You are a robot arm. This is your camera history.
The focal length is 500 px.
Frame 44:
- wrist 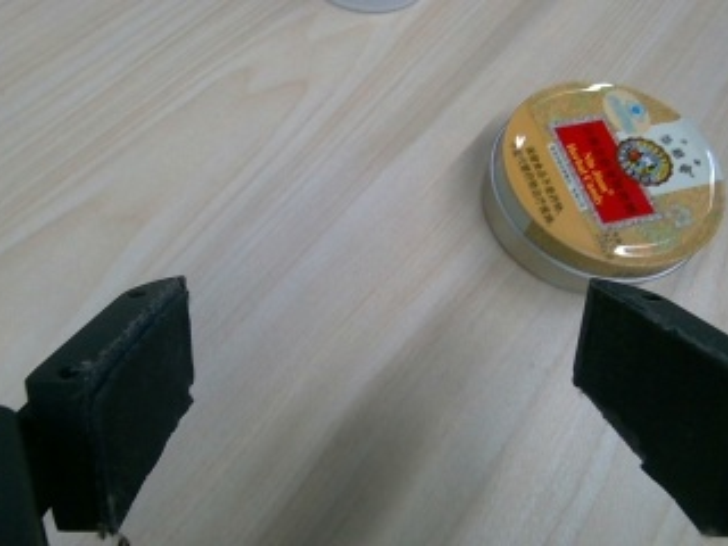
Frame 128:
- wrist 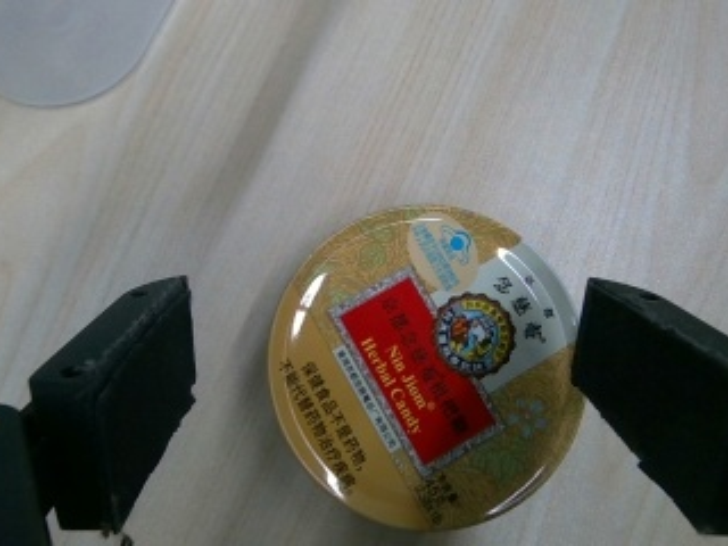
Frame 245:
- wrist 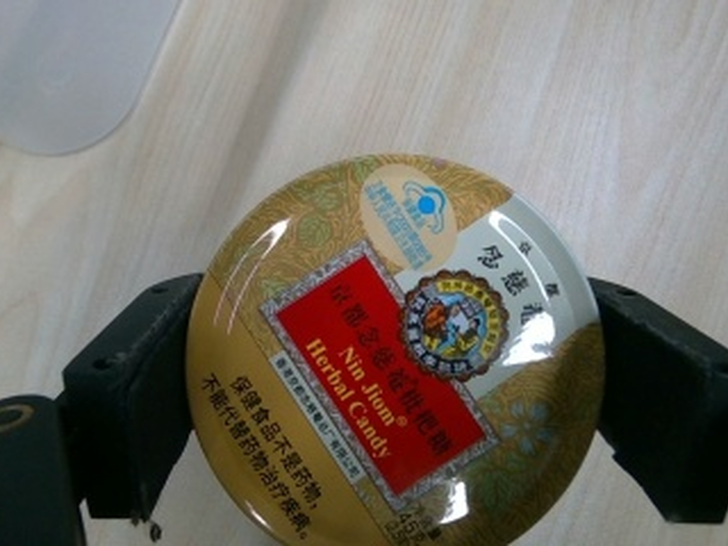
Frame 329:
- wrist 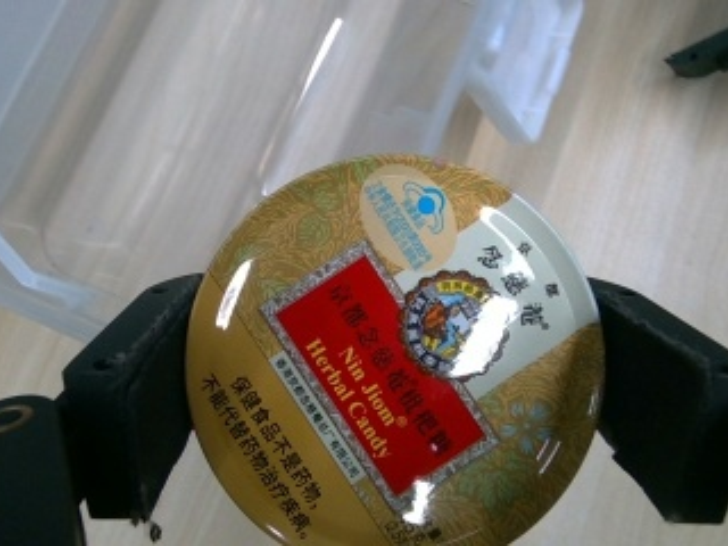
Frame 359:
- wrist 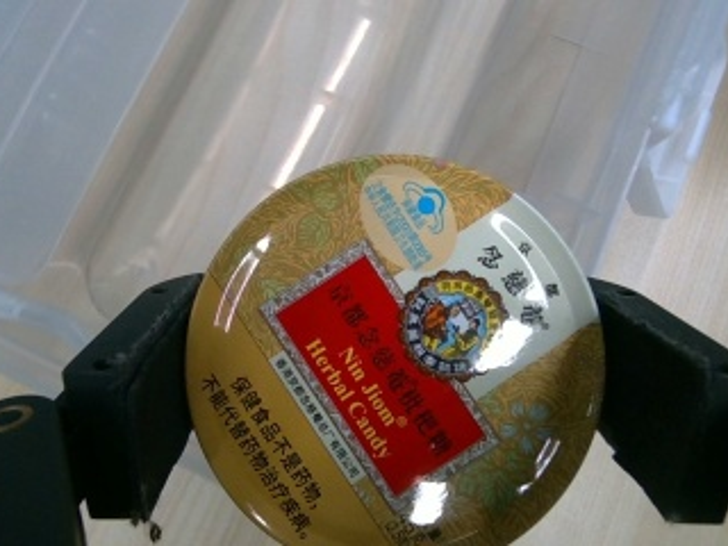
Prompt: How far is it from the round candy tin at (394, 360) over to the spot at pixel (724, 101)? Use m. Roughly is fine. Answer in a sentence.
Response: It's about 0.25 meters.

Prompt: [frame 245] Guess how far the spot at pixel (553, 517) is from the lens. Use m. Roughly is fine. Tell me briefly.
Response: 0.16 meters, roughly.

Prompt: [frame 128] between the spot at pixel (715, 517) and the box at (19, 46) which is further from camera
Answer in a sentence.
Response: The box at (19, 46) is the more distant one.

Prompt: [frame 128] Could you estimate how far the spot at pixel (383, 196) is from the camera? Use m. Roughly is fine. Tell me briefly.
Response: Looks like 0.14 meters.

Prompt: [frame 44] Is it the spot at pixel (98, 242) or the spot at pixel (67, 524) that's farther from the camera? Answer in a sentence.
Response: The spot at pixel (98, 242) is further away.

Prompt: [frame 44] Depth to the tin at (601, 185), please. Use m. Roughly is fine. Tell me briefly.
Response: Roughly 0.16 meters from the viewpoint.

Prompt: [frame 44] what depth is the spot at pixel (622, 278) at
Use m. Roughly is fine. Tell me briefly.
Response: Estimated at 0.15 meters.

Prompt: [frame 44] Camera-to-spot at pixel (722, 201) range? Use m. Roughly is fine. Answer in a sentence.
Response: The spot at pixel (722, 201) sits about 0.16 meters away.

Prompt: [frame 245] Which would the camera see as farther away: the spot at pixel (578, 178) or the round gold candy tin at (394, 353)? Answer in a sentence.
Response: I'd go with the spot at pixel (578, 178).

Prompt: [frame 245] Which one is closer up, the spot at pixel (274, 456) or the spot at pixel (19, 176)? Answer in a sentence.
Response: It looks like the spot at pixel (274, 456) is nearer.

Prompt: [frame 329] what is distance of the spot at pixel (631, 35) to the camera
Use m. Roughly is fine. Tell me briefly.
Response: Approximately 0.26 meters.

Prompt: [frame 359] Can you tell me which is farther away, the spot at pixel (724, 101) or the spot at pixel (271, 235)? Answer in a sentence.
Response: The spot at pixel (724, 101) is further.

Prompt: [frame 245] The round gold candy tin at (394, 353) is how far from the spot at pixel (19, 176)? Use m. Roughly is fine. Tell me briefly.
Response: 0.14 meters

